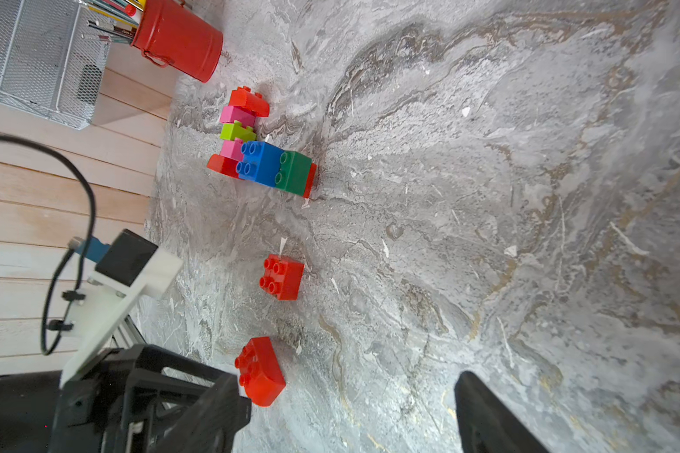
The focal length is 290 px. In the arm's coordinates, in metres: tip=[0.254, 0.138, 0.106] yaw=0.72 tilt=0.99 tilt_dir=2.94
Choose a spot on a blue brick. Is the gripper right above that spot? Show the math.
Blue brick: at (259, 166)
Spot straight below the gripper: (467, 357)
Gap right in the image ~ -0.137 m
Gap up in the image ~ 0.130 m
Image right, in the arm's axes = (cos(yaw), sin(yaw)) = (cos(0.72), sin(0.72)) = (0.752, 0.659)
Image up, in the arm's axes = (-sin(yaw), cos(yaw)) = (-0.659, 0.752)
Move = gap right * image right + gap up * image up = -0.137 * (0.752, 0.659) + 0.130 * (-0.659, 0.752) = (-0.189, 0.007) m
New position = tip + move = (0.254, 0.138) + (-0.189, 0.007) = (0.065, 0.145) m
Length of the move = sqrt((-0.189)**2 + 0.007**2) = 0.189 m
Lined up (within 0.02 m)? 0.189 >= 0.02, so no
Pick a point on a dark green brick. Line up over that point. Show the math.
Dark green brick: at (291, 179)
Spot straight below the gripper: (467, 357)
Gap right in the image ~ -0.123 m
Gap up in the image ~ 0.122 m
Image right, in the arm's axes = (cos(yaw), sin(yaw)) = (cos(0.72), sin(0.72)) = (0.752, 0.659)
Image up, in the arm's axes = (-sin(yaw), cos(yaw)) = (-0.659, 0.752)
Move = gap right * image right + gap up * image up = -0.123 * (0.752, 0.659) + 0.122 * (-0.659, 0.752) = (-0.173, 0.011) m
New position = tip + move = (0.254, 0.138) + (-0.173, 0.011) = (0.081, 0.149) m
Length of the move = sqrt((-0.173)**2 + 0.011**2) = 0.173 m
Lined up before moving (within 0.02 m)? 0.173 >= 0.02, so no
